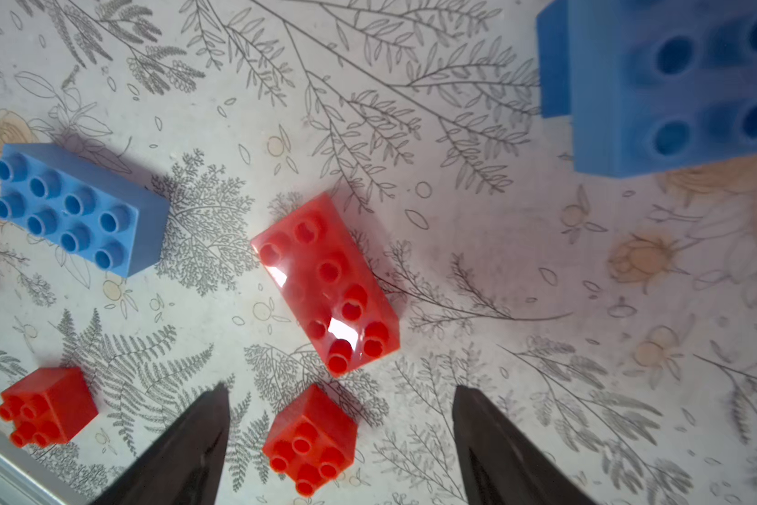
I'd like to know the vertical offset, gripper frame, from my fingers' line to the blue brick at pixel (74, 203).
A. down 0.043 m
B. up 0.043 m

B.

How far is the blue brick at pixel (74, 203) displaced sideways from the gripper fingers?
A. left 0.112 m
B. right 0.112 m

A.

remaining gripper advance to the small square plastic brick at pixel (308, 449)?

0.019 m

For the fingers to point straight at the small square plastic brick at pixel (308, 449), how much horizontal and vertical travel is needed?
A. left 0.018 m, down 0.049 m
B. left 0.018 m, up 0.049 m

A.

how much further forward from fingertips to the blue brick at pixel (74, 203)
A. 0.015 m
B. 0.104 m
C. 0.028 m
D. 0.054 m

D.

